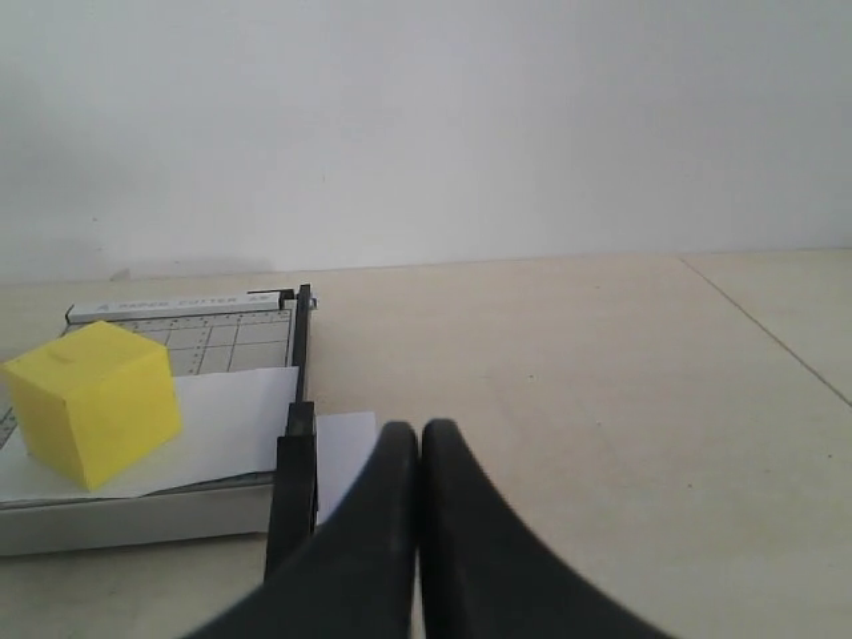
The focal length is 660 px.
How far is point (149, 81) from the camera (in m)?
0.59
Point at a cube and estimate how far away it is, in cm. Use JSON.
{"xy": [95, 398], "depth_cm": 34.5}
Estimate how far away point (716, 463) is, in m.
0.43
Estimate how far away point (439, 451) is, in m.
0.10
